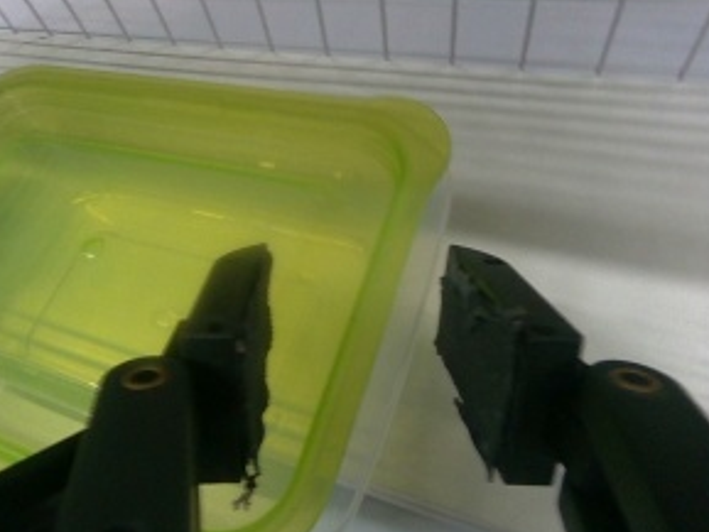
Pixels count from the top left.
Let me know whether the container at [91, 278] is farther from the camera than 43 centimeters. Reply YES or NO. NO.
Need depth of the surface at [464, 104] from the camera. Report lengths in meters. About 0.194 meters.
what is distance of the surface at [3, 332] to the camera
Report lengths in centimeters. About 17.2 centimeters.
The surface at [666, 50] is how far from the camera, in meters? About 0.186 meters.
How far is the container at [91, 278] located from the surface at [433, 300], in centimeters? About 11.6 centimeters.
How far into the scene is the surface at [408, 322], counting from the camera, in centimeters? About 15.6 centimeters.
